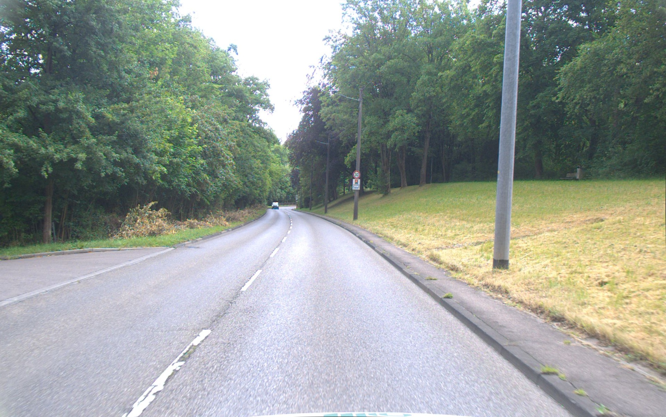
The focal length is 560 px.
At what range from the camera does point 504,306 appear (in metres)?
8.24

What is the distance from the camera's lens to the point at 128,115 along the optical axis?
18.5 meters

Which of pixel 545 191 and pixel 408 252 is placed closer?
pixel 408 252

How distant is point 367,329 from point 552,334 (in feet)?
7.13

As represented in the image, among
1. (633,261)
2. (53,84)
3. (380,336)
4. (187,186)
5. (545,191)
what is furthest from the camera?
(187,186)

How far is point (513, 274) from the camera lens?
10602 millimetres

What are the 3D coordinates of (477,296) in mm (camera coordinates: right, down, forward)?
(2235, 1397, 9019)

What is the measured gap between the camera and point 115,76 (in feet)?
63.8

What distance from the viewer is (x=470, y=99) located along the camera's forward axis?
48889 mm

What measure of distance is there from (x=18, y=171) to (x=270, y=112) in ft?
204

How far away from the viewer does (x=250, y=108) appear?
221 feet

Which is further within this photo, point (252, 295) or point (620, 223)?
point (620, 223)

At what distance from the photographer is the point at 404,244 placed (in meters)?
20.3

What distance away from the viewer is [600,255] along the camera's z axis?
36.2ft

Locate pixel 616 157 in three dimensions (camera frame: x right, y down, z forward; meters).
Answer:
(17.20, -2.80, 34.65)

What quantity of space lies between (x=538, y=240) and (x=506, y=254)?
1775mm

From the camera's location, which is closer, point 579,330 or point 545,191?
point 579,330

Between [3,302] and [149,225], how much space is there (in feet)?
46.1

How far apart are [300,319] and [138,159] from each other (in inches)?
496

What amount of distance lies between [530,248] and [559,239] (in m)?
1.21

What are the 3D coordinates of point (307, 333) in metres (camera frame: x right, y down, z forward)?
(-0.37, 1.47, 6.74)

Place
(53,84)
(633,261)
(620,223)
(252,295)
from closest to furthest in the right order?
(252,295), (633,261), (620,223), (53,84)

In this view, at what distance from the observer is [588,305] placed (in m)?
7.51
